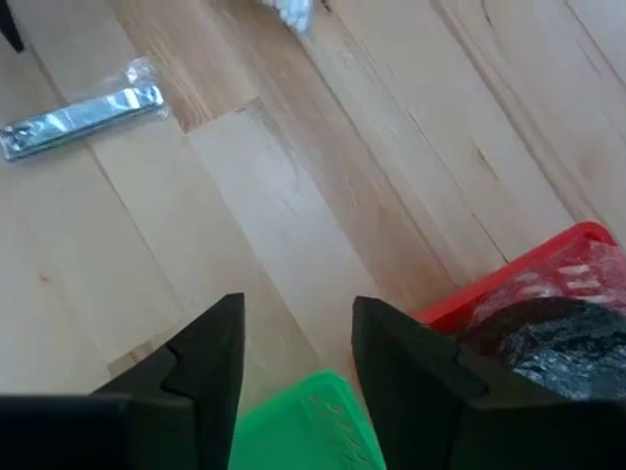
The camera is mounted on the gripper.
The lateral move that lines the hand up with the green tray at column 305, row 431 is 0.4 in to the right.
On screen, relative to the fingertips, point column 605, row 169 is higher.
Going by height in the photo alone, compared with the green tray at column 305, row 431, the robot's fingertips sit higher.
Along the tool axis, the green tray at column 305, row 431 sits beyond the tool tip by 2.2 in.
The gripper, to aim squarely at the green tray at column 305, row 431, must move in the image down.
